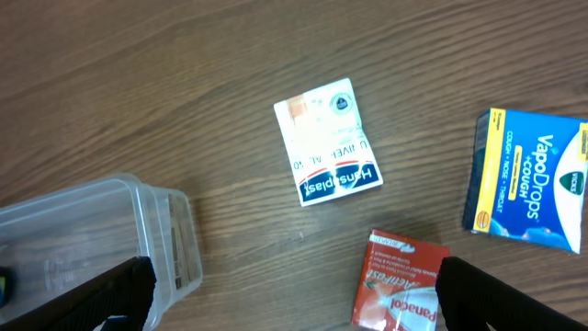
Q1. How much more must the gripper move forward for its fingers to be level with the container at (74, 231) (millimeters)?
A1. roughly 229 millimeters

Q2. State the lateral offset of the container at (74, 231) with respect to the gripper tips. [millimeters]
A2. left by 274 millimeters

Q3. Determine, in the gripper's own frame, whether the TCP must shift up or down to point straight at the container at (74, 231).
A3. down

